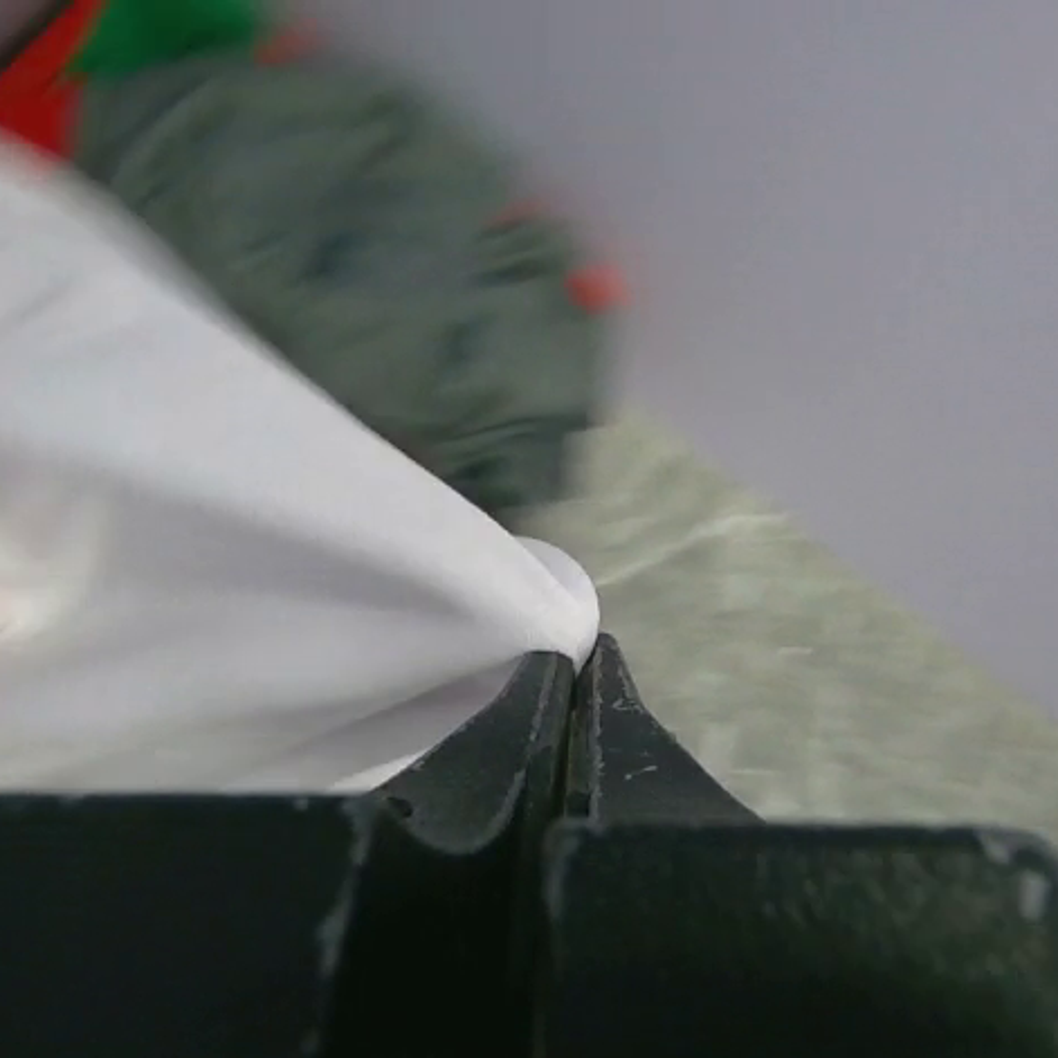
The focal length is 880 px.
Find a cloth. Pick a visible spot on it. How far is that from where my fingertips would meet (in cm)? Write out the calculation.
Where the fingertips would meet: pixel (584, 649), depth: about 14.9 cm
Cloth: pixel (344, 214), depth: about 40.2 cm
Ahead = object depth - fingertip depth = 40.2 - 14.9 = 25.3 cm
Right of the fingertips: about -12.0 cm
Down from the fingertips: about -17.0 cm
Straight-line distance = sqrt(ahead^2 + right^2 + down^2) = sqrt(25.3^2 + (-12.0)^2 + (-17.0)^2) = 32.8 cm
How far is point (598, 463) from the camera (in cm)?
58.2
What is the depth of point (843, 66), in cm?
36.8
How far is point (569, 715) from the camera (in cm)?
11.0
